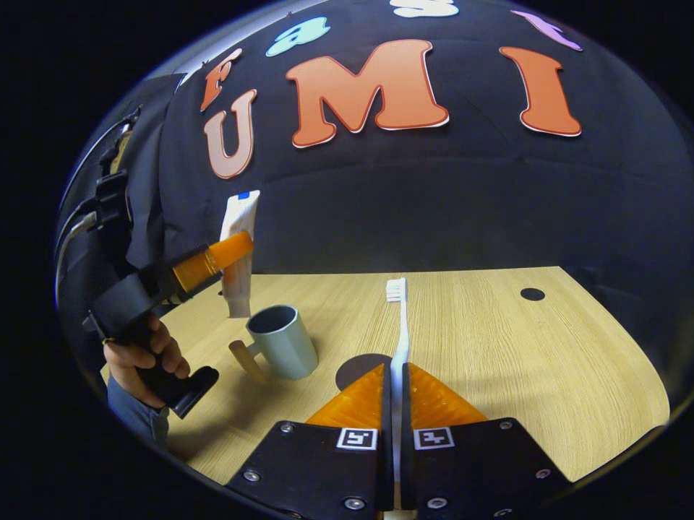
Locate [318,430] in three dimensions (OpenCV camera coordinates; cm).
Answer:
(-1.6, 7.3, 6.6)

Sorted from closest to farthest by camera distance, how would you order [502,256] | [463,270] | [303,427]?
1. [303,427]
2. [502,256]
3. [463,270]

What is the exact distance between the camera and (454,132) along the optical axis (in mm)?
356

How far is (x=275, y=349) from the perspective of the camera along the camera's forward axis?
269 mm

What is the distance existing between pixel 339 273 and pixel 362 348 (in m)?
0.329

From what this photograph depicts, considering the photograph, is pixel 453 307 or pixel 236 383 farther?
pixel 453 307

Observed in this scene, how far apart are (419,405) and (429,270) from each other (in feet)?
1.615

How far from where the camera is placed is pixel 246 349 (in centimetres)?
27.4

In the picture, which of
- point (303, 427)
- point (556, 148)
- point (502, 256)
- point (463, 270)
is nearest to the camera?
point (303, 427)

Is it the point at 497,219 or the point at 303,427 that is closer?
the point at 303,427

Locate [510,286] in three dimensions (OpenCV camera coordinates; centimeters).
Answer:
(34.1, 6.3, 39.8)

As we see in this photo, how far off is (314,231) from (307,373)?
40.6cm

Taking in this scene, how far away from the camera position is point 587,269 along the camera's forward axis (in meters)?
0.351

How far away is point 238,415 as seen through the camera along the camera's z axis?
0.728ft

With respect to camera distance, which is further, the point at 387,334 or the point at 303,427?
the point at 387,334

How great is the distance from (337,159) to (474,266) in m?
0.432

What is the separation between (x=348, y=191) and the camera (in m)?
0.513

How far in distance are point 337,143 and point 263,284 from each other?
0.480 meters

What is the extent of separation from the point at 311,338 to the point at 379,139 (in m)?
0.462

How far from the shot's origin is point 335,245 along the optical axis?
23.68 inches

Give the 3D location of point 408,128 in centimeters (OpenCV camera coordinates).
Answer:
(10.9, -30.5, 38.8)

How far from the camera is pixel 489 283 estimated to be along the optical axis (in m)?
0.432

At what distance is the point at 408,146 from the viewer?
41.1 centimetres
